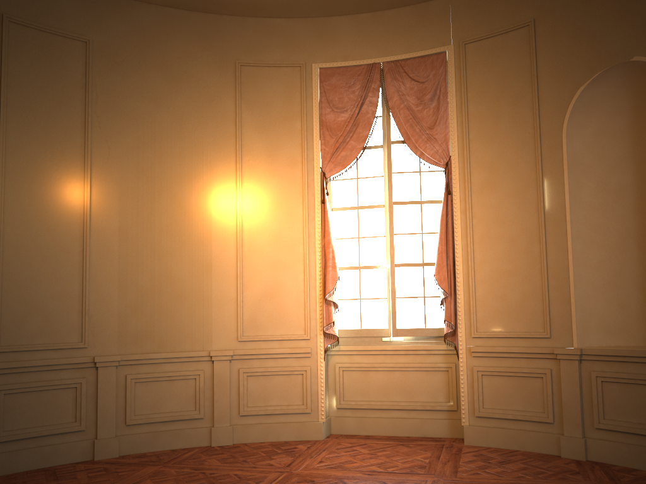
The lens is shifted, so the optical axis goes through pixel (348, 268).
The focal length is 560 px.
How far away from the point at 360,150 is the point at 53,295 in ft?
10.2

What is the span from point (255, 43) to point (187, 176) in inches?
61.2

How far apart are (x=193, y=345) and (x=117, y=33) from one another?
3.03 m

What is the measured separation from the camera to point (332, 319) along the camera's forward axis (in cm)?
544

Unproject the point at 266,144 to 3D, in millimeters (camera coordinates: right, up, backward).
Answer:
(-829, 1242, -5634)

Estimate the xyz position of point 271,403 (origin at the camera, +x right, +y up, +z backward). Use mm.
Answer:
(-750, -1315, -5434)

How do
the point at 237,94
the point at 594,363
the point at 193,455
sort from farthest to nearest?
1. the point at 237,94
2. the point at 193,455
3. the point at 594,363

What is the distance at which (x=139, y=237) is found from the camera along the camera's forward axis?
521 centimetres

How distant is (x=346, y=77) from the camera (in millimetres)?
5660

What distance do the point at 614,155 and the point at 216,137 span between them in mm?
3689

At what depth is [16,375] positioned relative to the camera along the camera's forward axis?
4.56 meters

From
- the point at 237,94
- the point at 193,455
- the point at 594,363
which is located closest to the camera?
the point at 594,363

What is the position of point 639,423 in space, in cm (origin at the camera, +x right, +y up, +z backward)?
(219, -118, -422)

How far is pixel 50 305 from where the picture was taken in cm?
477

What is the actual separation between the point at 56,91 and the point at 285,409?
3.56m

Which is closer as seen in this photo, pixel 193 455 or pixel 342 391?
pixel 193 455

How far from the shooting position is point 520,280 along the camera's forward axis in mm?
4925

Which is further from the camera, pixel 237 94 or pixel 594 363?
pixel 237 94

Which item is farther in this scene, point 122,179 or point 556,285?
point 122,179

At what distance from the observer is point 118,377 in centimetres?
503

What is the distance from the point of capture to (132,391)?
16.6ft

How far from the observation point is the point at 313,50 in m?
5.73

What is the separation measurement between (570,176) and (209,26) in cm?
378
